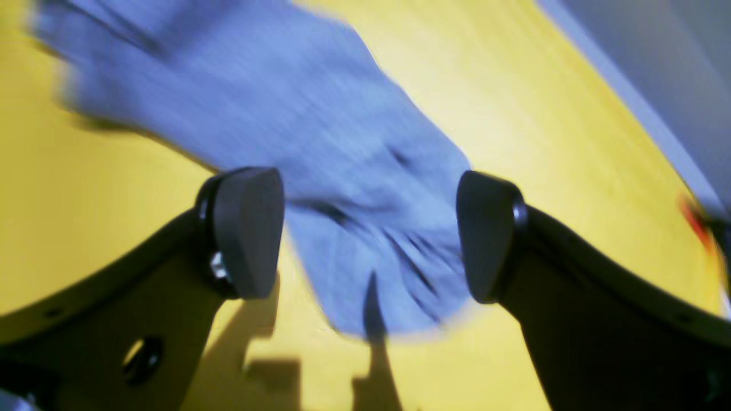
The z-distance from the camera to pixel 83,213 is 214 millimetres.
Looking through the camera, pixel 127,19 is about 209 millimetres away.
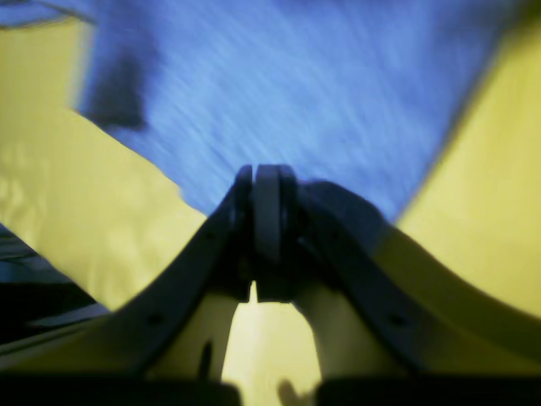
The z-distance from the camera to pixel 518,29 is 94 millimetres.
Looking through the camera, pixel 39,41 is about 252 millimetres away.
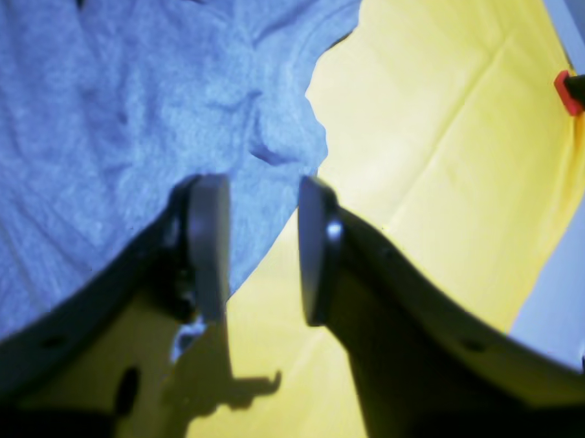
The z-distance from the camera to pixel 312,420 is 278 millimetres.
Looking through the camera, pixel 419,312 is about 67 millimetres away.
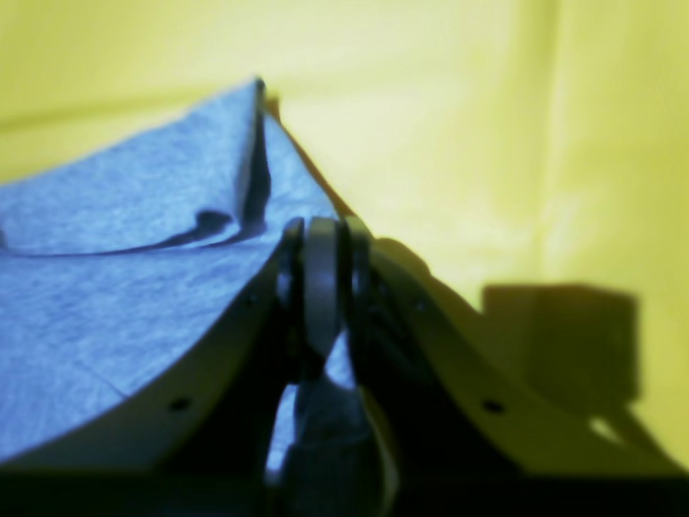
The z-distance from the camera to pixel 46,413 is 154 millimetres.
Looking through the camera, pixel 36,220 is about 156 millimetres away.
